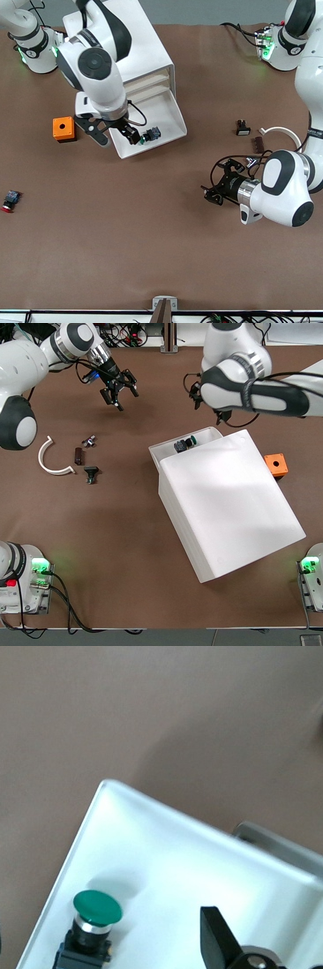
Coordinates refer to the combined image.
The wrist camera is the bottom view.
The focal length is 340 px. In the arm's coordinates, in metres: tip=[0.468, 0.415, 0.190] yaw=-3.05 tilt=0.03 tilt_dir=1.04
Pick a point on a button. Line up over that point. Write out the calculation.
Button: at (89, 930)
Spot straight below the gripper: (109, 844)
Gap right in the picture ≈ -0.014 m
Gap up in the picture ≈ -0.054 m
Picture right, in the arm's axes = (cos(yaw), sin(yaw)) = (cos(-3.05), sin(-3.05)) = (-0.996, -0.091)
Picture up, in the arm's axes = (-sin(yaw), cos(yaw)) = (0.091, -0.996)
Move = gap right × picture right + gap up × picture up = -0.014 × (-0.996, -0.091) + (-0.054) × (0.091, -0.996) = (0.009, 0.055) m
New position = tip + move = (0.468, 0.415) + (0.009, 0.055) = (0.477, 0.470) m
Distance to move = √(0.009² + 0.055²) = 0.056 m
Already lined up (within 0.02 m)? 0.056 ≥ 0.02, so no
